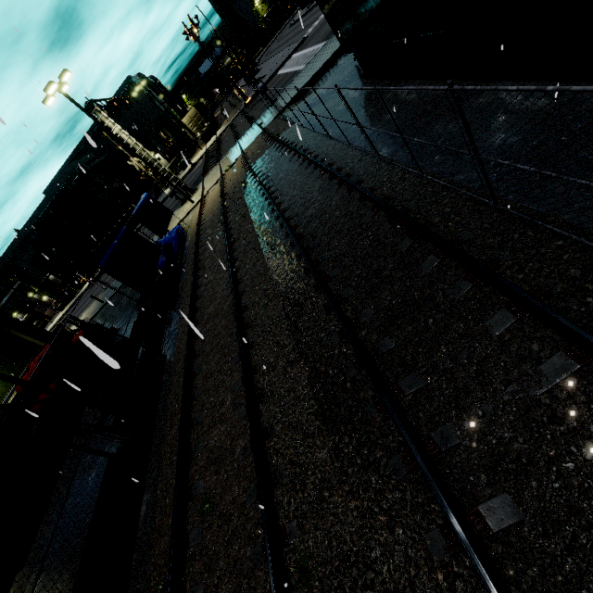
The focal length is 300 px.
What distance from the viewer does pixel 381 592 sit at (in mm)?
3137

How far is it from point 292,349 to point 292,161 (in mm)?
9659

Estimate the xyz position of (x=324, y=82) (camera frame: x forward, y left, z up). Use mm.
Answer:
(18422, -1756, 13327)

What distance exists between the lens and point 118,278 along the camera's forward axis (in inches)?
458

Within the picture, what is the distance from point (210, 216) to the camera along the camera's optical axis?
1691cm

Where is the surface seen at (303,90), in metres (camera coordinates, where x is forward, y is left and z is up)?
(19.94, -0.47, 13.86)

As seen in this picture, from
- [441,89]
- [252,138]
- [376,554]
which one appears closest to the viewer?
[376,554]

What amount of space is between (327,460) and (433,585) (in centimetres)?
175

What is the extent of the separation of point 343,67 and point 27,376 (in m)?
20.7

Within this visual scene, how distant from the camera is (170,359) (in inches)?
399

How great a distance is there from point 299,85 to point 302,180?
47.4 feet

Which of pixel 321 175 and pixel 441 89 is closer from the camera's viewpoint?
pixel 441 89

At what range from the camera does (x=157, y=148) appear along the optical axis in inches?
2090

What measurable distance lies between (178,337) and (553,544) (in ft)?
33.8

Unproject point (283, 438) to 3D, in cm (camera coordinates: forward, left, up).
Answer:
(493, 21, -237)

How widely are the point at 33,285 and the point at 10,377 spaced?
54.7m

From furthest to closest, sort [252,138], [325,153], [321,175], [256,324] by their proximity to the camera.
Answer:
[252,138]
[325,153]
[321,175]
[256,324]

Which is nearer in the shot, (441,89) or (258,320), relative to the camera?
(441,89)

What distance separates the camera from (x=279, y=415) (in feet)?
17.3

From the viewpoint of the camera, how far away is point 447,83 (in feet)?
11.7

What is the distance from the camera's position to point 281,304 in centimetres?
739

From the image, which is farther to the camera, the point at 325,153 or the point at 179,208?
the point at 179,208

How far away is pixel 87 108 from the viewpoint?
20688 mm
